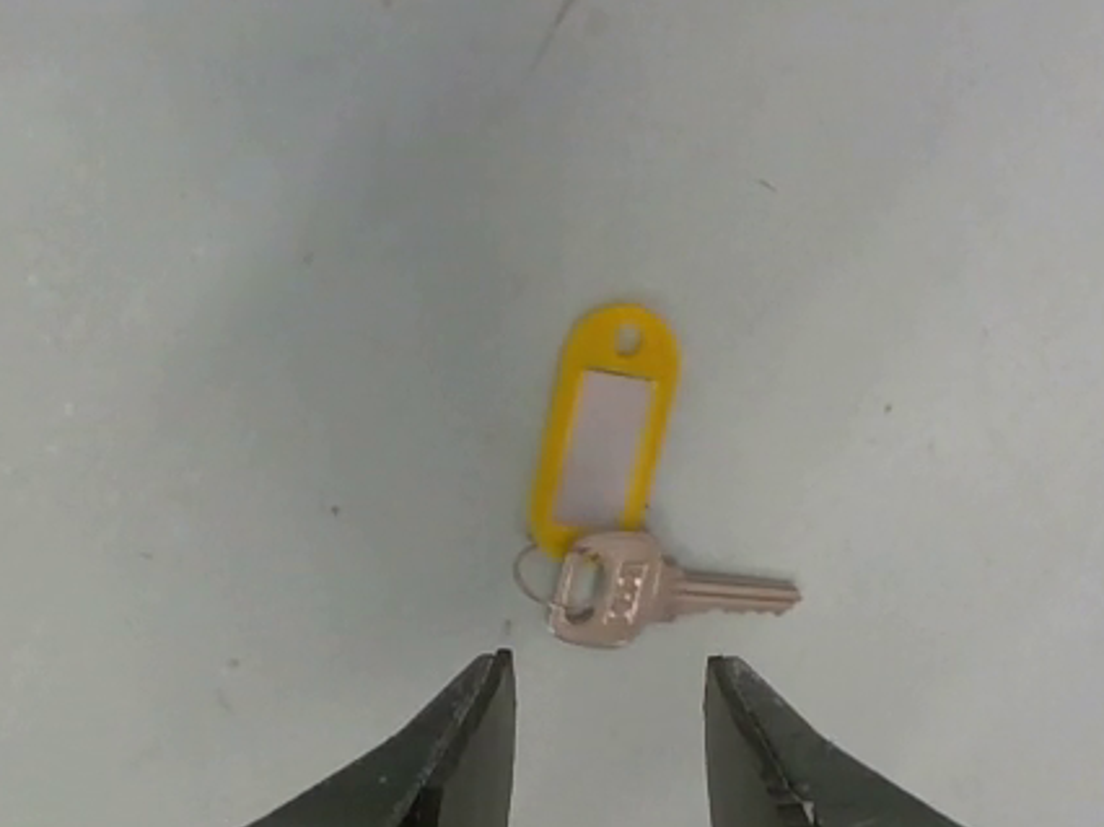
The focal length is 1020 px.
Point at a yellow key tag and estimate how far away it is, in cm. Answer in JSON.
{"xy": [618, 369], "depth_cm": 17.8}
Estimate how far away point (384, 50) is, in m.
0.152
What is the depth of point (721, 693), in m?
0.126
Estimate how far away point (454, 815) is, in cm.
9.2
